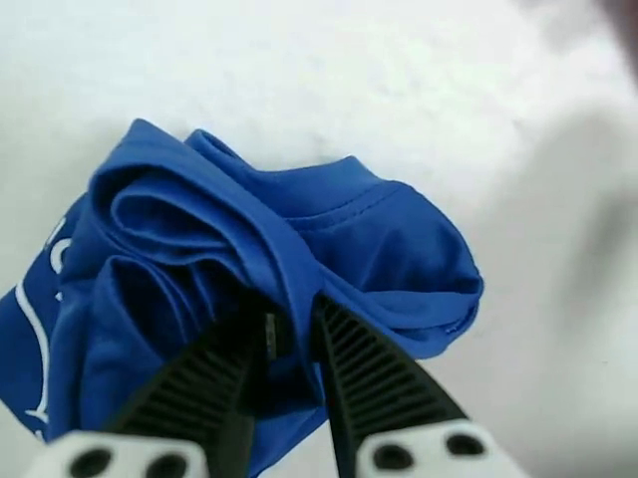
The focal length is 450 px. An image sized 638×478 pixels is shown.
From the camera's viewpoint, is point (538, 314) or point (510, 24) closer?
point (510, 24)

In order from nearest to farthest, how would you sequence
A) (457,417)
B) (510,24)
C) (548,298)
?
(457,417) < (510,24) < (548,298)

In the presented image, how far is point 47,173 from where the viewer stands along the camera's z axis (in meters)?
0.17

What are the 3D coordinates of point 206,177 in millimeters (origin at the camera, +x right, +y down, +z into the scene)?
(-30, -17, 120)

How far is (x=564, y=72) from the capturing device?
0.15 metres

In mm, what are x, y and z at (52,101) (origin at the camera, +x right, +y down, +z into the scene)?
(-94, -49, 159)

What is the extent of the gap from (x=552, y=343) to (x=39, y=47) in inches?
8.62

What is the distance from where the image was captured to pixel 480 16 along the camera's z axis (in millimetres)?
147

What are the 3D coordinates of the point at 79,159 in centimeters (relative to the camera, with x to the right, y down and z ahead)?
(-8.7, -2.9, 16.5)

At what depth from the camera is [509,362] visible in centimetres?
18.3

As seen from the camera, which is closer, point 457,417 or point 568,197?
point 457,417

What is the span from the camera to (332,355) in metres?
0.10

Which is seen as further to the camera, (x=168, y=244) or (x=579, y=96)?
(x=579, y=96)

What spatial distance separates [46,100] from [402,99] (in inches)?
4.91

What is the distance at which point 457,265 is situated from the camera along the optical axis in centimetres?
15.2

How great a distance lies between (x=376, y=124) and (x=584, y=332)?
0.12 m

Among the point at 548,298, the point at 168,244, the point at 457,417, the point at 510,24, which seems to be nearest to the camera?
the point at 457,417

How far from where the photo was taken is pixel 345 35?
0.493 ft

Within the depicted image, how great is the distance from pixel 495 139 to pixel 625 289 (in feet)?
0.26

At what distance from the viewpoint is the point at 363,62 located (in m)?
0.15

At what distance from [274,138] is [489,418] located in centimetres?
14.6

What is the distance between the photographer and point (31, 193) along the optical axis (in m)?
0.17

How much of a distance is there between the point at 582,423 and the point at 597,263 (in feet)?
0.24
